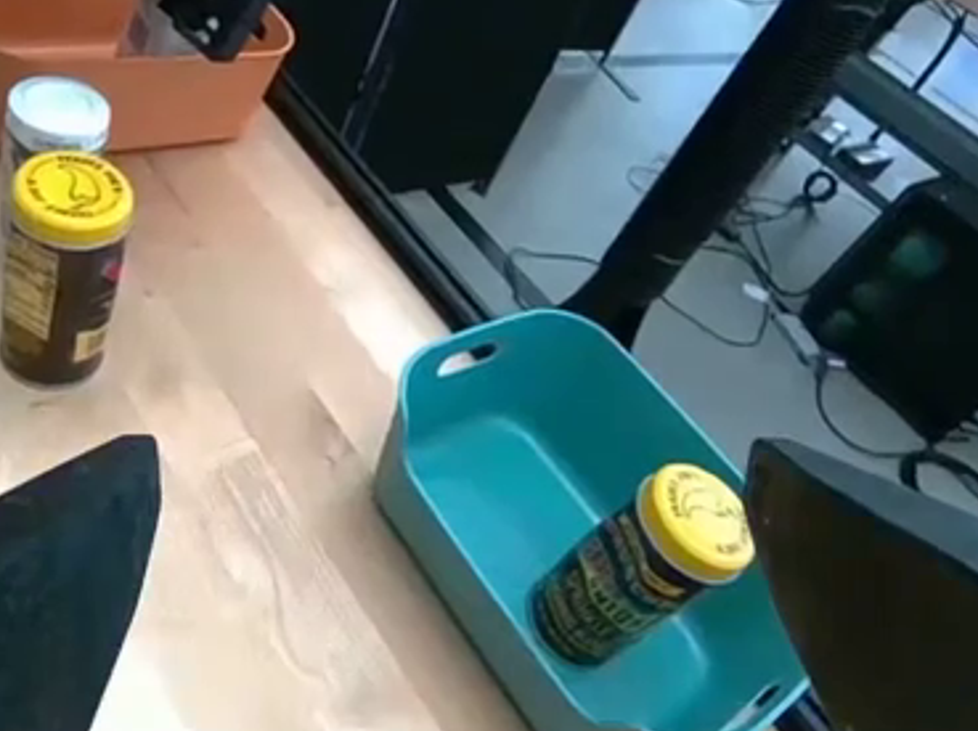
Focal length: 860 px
Compared with panning left, does panning the camera right carry more or less chance of the yellow-lidded spice jar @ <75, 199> blocking the middle of the view? Answer in JSON.
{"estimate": "less"}
For someone standing in front of the camera and facing it, is the orange bin @ <27, 25> to their right or left? Answer in JSON.
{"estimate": "right"}
